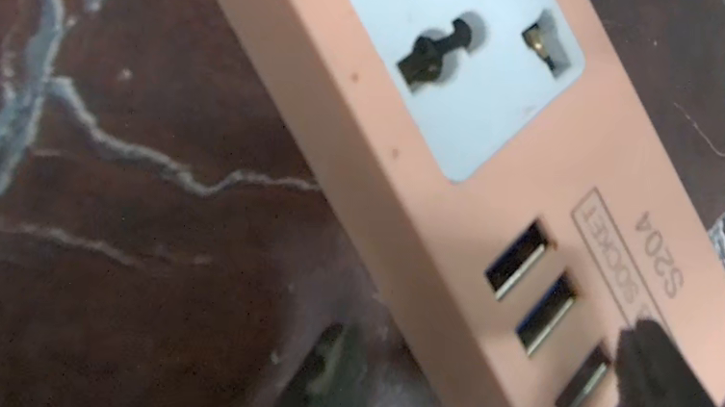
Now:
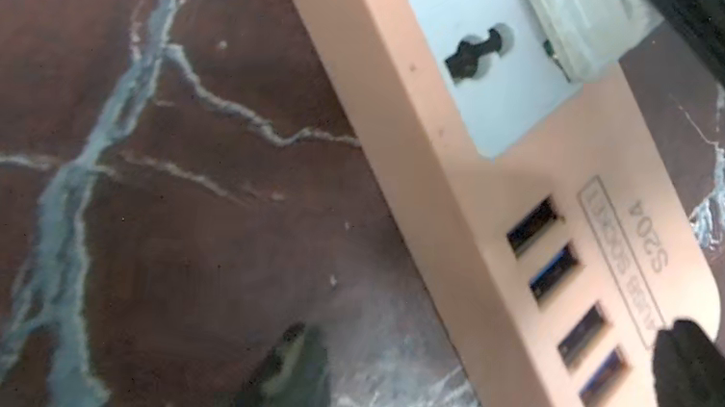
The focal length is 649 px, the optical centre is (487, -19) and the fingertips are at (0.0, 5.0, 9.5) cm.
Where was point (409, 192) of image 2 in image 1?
[365, 233]
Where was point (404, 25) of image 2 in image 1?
[342, 22]
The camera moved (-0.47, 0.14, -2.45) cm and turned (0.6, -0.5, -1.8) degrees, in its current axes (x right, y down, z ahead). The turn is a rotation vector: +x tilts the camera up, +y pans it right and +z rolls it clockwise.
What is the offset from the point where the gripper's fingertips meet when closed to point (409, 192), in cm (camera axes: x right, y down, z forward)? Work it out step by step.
Same point in image 1: (365, 233)
Lens distortion: small
Corrected for the turn = (365, 233) rotated by (-0.6, 0.5, 1.8) degrees = (362, 237)
Shift in x = 362 - 409 = -47 px
Pixels from centre = 362 - 487 = -125 px
Depth = (focal length * move right - pixels from centre * move ahead) / shift = (649 * (-0.47) - (-125) * (-2.45)) / (-47) = (-305.03 - 306.25) / (-47) = -611.28 / (-47) = 13.0 cm
Right of the camera ≈ -1.6 cm
Down from the camera ≈ 4.0 cm
From the fingertips = (right, down, depth) - fingertips = (-1.6, 4.0, 13.0) - (0.0, 5.0, 9.5) = (-1.6, -1.0, 3.5) cm
Between the fingers? no
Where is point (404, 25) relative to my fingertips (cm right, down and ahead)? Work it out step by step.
Same point in image 1: (342, 22)
Lens distortion: small
Corrected for the turn = (342, 22) rotated by (-0.6, 0.5, 1.8) degrees = (347, 24)
Shift in x = 347 - 404 = -57 px
Pixels from centre = 347 - 487 = -140 px
Depth = (focal length * move right - pixels from centre * move ahead) / shift = (649 * (-0.47) - (-140) * (-2.45)) / (-57) = (-305.03 - 343) / (-57) = -648.03 / (-57) = 11.4 cm
Right of the camera = (x - centre x) * depth / focal length = (404 - 487) * 11.4 / 649 = -1.5 cm
Down from the camera = (y - centre y) * depth / focal length = (25 - (-19)) * 11.4 / 649 = 0.8 cm
From the fingertips = (right, down, depth) - fingertips = (-1.5, 0.8, 11.4) - (0.0, 5.0, 9.5) = (-1.5, -4.2, 1.9) cm
Between the fingers? no
